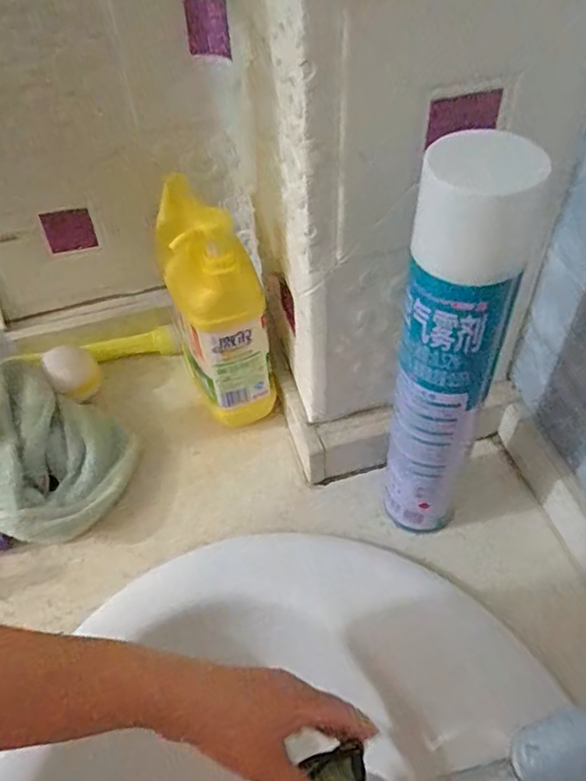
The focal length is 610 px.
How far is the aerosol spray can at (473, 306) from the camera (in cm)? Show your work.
Edge pixels: (491, 130), (430, 532)
Physical span ≈ 28.6 cm
Span in pixels = √((491 - 430)² + (532 - 130)²) = 407 px
Distance from the camera = focal length · physical span / span in pixels = 610 · 28.6 / 407 = 42.9 cm
